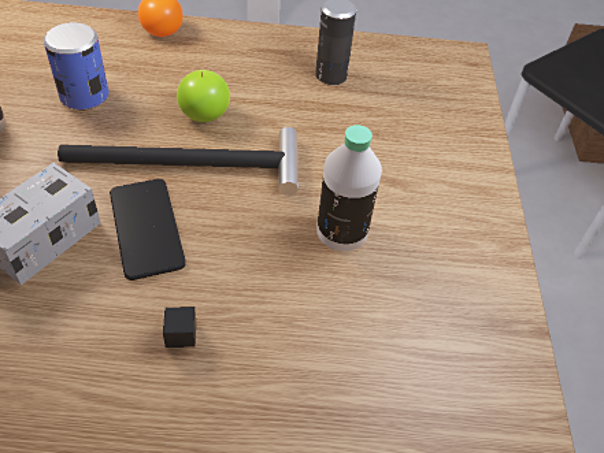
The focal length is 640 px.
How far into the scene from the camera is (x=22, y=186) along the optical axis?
0.777m

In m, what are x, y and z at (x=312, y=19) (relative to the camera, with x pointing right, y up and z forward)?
(0.047, 0.888, 2.719)

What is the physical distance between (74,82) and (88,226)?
0.242m

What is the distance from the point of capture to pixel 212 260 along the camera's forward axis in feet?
2.651

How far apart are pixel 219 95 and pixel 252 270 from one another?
0.279 meters

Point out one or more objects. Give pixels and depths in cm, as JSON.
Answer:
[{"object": "hammer", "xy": [196, 158], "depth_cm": 89.0}, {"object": "can", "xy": [334, 41], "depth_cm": 97.1}, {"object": "box", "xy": [36, 222], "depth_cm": 74.4}, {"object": "phone", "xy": [147, 229], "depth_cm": 82.3}]

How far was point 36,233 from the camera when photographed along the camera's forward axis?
0.743m

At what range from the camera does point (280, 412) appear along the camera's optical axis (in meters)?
0.690

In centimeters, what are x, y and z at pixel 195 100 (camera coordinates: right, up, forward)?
(-15.3, 18.1, 91.5)

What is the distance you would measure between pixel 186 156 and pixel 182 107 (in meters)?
0.090

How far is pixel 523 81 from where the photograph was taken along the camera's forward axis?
1832 mm

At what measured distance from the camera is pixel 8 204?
0.759 m

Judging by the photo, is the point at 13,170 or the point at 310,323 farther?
the point at 13,170

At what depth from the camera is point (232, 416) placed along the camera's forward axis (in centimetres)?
68.4

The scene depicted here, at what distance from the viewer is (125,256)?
79.4 centimetres

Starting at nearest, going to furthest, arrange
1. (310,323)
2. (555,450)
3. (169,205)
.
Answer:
(555,450) → (310,323) → (169,205)

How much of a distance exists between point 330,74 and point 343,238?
1.094 feet
